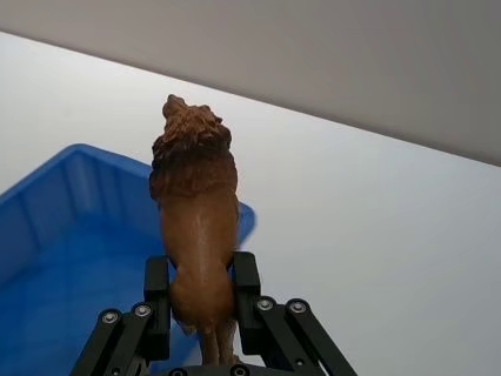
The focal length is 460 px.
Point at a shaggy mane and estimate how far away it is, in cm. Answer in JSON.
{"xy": [192, 145], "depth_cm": 17.0}
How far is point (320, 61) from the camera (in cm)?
52.0
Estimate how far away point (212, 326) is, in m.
0.155
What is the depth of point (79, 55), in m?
0.702
